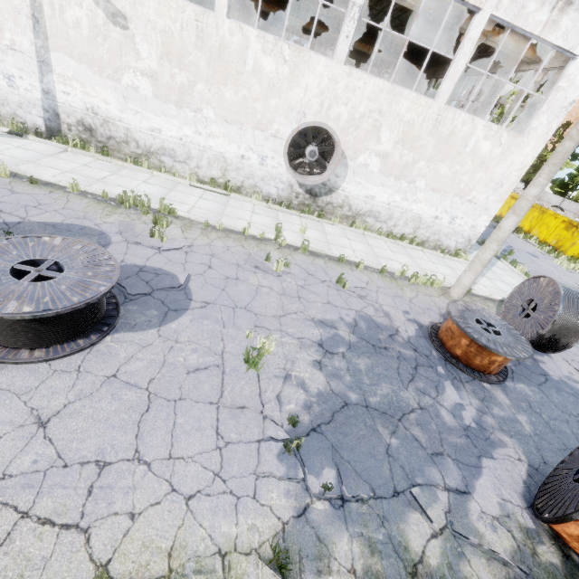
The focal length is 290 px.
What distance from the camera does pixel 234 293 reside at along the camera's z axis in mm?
6691

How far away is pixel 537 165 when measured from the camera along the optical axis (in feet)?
106

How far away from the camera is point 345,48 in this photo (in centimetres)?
981

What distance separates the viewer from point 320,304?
24.2ft

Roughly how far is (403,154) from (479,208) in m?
4.59

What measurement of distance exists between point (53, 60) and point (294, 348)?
1268 cm

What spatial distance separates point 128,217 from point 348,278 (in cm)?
660

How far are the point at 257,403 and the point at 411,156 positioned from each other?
11596 millimetres

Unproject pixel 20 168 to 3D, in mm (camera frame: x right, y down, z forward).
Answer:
(-7626, -3422, 8203)

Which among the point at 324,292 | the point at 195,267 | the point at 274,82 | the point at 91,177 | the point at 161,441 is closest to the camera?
the point at 161,441

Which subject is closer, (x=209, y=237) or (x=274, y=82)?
(x=209, y=237)

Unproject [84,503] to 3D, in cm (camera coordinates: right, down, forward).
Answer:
(-214, 224, 303)

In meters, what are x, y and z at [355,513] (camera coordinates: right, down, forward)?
(0.85, 2.87, 3.71)

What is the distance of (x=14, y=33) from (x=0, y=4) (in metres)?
0.70

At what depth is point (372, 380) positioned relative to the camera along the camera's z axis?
5.73 m

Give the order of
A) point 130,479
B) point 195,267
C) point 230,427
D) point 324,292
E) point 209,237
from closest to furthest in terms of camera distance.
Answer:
point 130,479, point 230,427, point 195,267, point 324,292, point 209,237

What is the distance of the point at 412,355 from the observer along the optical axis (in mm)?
6758

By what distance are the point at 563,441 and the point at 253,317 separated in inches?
270

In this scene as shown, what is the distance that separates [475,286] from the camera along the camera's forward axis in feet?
38.8

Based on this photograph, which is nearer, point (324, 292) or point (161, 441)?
point (161, 441)

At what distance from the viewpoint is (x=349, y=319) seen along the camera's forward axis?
7.21 m

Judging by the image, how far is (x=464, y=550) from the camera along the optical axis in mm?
3734
